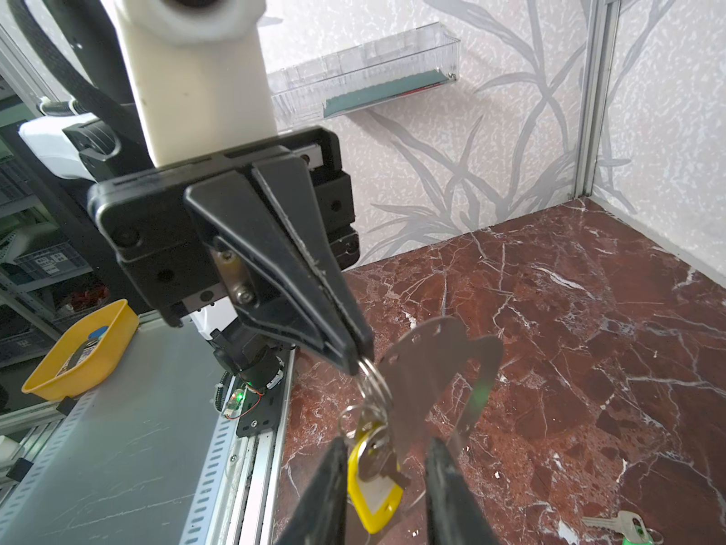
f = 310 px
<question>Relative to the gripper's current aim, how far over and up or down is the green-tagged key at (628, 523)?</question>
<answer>248 millimeters to the right; 257 millimeters down</answer>
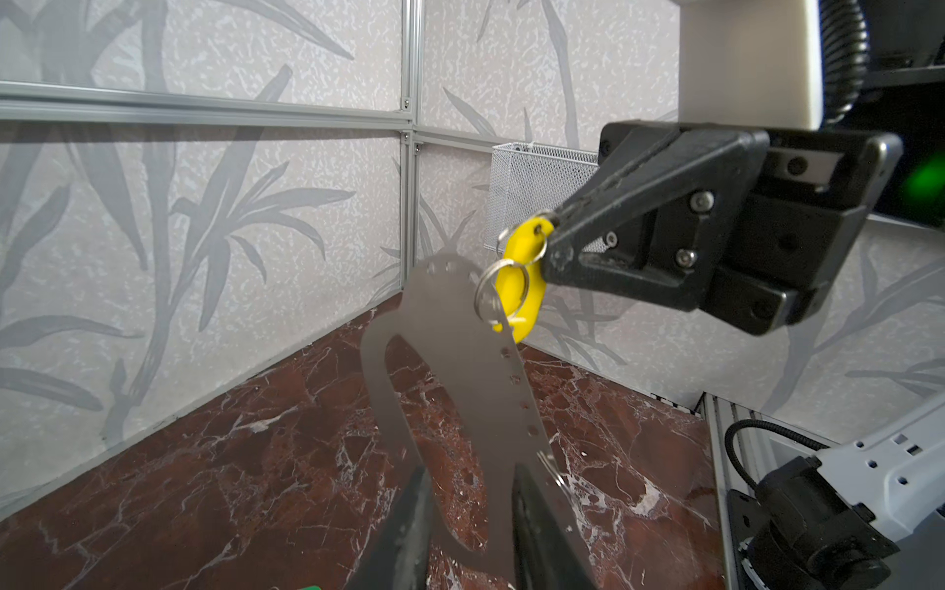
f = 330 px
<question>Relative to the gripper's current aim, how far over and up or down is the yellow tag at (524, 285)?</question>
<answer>21 millimeters to the right; 36 millimeters up</answer>
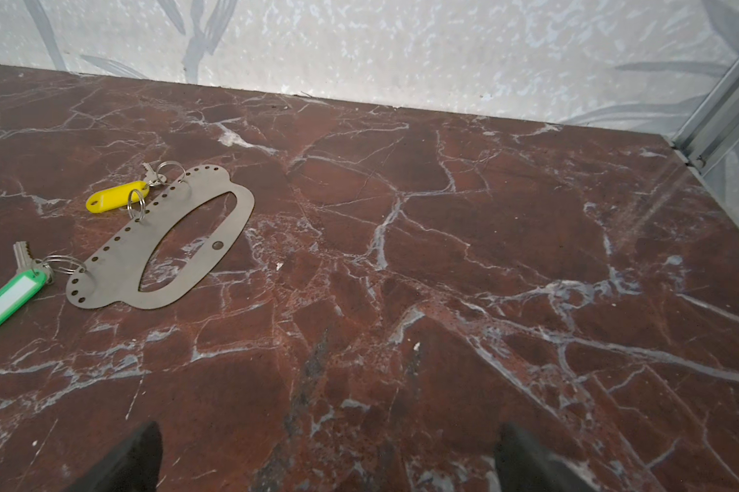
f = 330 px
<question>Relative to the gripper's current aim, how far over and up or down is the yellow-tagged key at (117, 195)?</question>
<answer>164 millimeters to the left; 3 millimeters up</answer>
